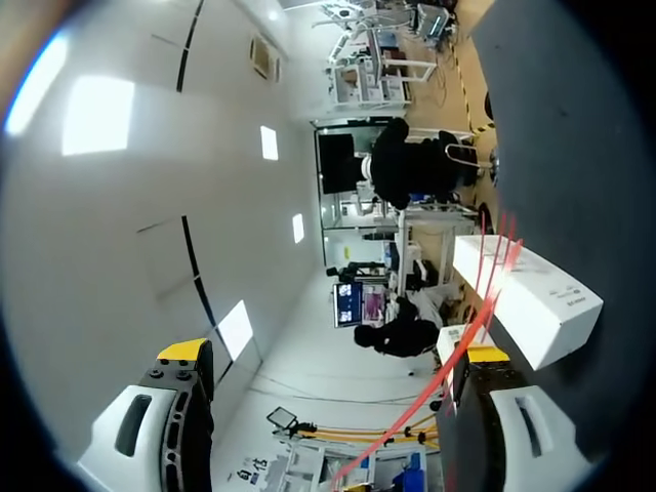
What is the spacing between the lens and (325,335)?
139.67 inches

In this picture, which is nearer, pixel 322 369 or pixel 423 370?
pixel 423 370

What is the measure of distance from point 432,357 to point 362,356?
1.058 metres

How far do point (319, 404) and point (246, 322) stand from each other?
56.54 inches

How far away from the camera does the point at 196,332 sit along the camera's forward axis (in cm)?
169.8

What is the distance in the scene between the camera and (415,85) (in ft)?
8.792

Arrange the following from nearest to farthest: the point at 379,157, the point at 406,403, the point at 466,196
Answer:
the point at 379,157, the point at 466,196, the point at 406,403

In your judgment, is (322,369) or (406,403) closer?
(406,403)

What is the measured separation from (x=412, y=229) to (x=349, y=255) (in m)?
2.004

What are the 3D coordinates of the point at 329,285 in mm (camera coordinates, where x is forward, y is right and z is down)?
(5430, -102, 875)

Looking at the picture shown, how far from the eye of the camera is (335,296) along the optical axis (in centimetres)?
255.3

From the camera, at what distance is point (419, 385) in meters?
2.227

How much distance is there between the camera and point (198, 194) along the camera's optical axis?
180.8cm

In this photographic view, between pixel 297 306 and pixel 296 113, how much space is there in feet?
14.079

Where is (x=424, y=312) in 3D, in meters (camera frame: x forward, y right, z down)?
(1.777, 0.824, 0.553)

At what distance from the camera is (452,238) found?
2219 mm

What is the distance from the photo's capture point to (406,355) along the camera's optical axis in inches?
67.83

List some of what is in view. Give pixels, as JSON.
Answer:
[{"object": "white block", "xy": [528, 292]}, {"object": "tape", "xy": [473, 331]}]
